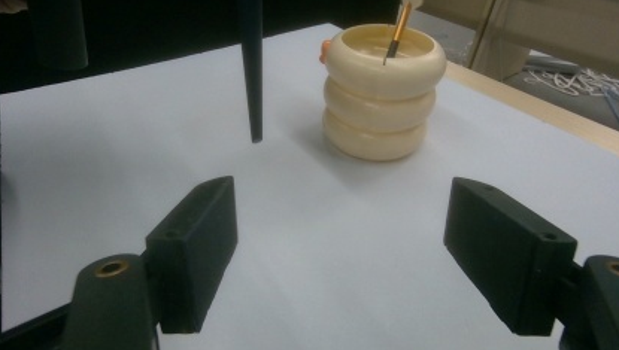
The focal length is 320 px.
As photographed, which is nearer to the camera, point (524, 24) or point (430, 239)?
point (430, 239)

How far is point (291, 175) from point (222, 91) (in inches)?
6.81

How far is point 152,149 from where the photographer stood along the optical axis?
313 millimetres

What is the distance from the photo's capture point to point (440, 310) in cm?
20.3

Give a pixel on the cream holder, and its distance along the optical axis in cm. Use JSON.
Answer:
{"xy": [384, 91], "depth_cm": 25.0}

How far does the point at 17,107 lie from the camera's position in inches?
14.19

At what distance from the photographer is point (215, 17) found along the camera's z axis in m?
0.68

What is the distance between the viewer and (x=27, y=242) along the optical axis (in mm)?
235

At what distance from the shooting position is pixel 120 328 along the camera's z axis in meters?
0.05

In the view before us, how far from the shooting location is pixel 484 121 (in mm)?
358

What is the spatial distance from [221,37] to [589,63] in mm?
1367

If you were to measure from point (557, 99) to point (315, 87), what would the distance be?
180.2 centimetres

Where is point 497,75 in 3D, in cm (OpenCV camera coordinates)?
(97.0, -51.5, 165.6)

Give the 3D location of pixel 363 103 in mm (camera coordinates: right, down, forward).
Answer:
(44, -59, 265)

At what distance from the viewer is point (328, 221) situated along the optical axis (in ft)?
0.83

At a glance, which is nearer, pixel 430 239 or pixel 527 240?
pixel 527 240

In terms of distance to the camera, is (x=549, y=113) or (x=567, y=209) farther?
(x=549, y=113)

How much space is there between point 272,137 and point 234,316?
182 mm
